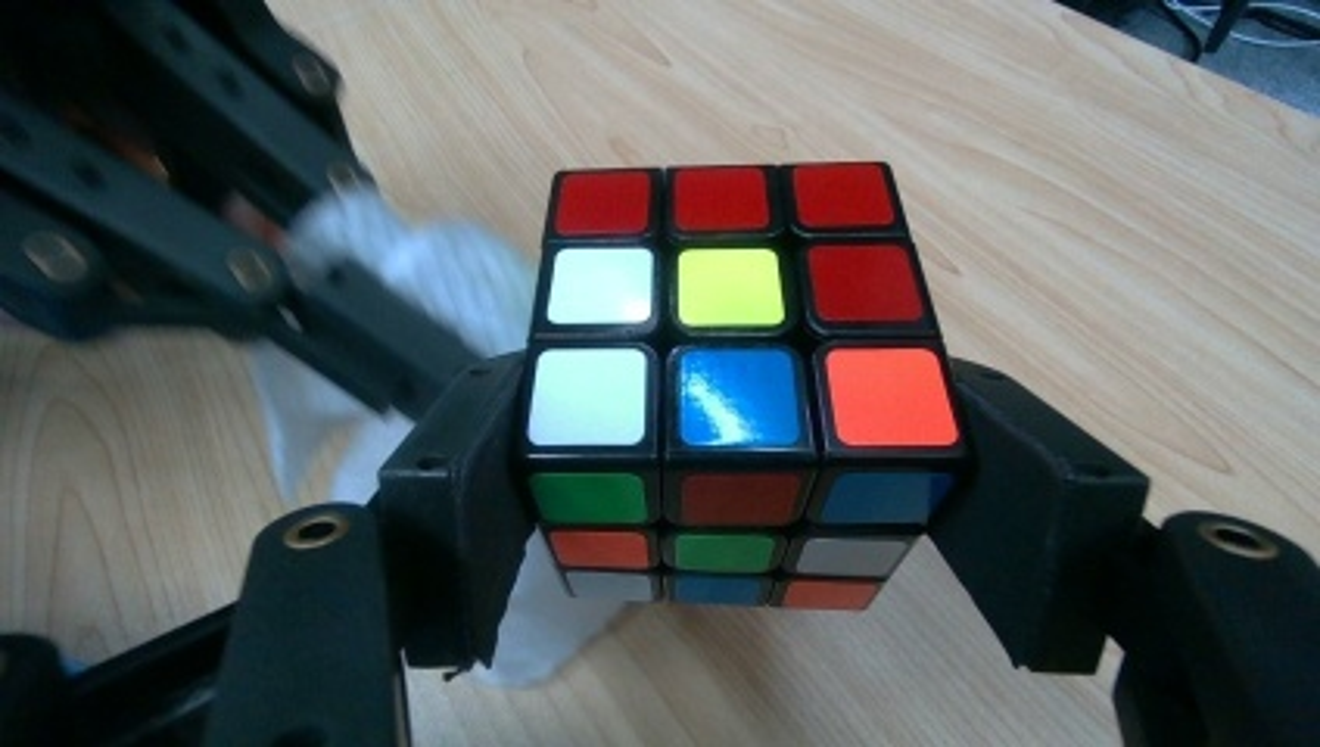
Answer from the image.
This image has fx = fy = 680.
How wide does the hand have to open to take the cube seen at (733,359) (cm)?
4.7 centimetres

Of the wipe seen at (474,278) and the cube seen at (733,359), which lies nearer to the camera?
The cube

